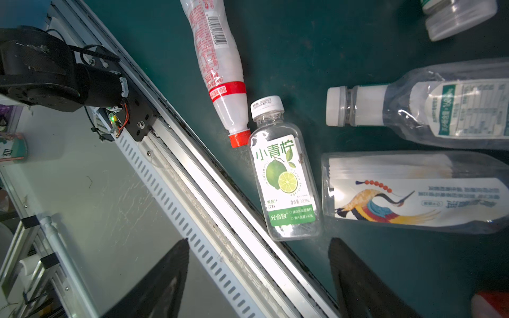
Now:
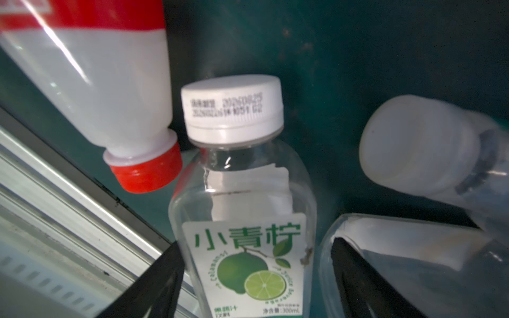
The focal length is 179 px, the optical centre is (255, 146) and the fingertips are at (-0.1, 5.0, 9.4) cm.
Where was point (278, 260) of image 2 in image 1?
[289, 163]
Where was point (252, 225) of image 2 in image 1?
[274, 143]
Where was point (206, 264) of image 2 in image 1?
[261, 169]
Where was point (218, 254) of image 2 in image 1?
[265, 163]
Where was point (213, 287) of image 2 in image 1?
[265, 185]
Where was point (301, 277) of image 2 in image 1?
[302, 173]
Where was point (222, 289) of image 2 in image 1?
[269, 186]
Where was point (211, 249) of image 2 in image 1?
[262, 160]
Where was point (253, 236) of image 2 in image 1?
[276, 149]
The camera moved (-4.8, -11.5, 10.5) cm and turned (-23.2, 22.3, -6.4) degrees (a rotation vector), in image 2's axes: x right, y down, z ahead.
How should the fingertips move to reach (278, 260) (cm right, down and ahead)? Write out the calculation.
Match in image 1: (289, 163)
Lens distortion: small
With the camera's turn undone = (289, 163) rotated by (23.2, -22.3, 6.4) degrees = (220, 88)
Parallax in y = 88 - 260 = -172 px
Pixels from centre = 88 - 146 = -58 px
Depth = (focal length * move down - pixels from centre * move ahead) / parallax = (179 * (-11.5) - (-58) * 10.5) / (-172) = (-2058.5 - (-609)) / (-172) = -1449.5 / (-172) = 8.4 cm
Right of the camera ≈ 1.1 cm
Down from the camera ≈ 5.0 cm
From the fingertips = (right, down, depth) - fingertips = (1.1, 5.0, 8.4) - (-0.1, 5.0, 9.4) = (1.2, 0.0, -1.0) cm
Would the fingertips close on that exact spot? yes
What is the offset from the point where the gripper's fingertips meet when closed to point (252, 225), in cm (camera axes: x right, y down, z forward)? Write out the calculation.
Match in image 1: (274, 143)
Lens distortion: small
With the camera's turn undone = (274, 143) rotated by (23.2, -22.3, 6.4) degrees = (205, 61)
Parallax in y = 61 - 225 = -164 px
Pixels from centre = 61 - 146 = -85 px
Depth = (focal length * move down - pixels from centre * move ahead) / parallax = (179 * (-11.5) - (-85) * 10.5) / (-164) = (-2058.5 - (-892.5)) / (-164) = -1166 / (-164) = 7.1 cm
Right of the camera = (x - centre x) * depth / focal length = (252 - 255) * 7.1 / 179 = -0.1 cm
Down from the camera = (y - centre y) * depth / focal length = (225 - 146) * 7.1 / 179 = 3.1 cm
From the fingertips = (right, down, depth) - fingertips = (-0.1, 3.1, 7.1) - (-0.1, 5.0, 9.4) = (0.0, -1.9, -2.3) cm
Would the fingertips close on that exact spot? no
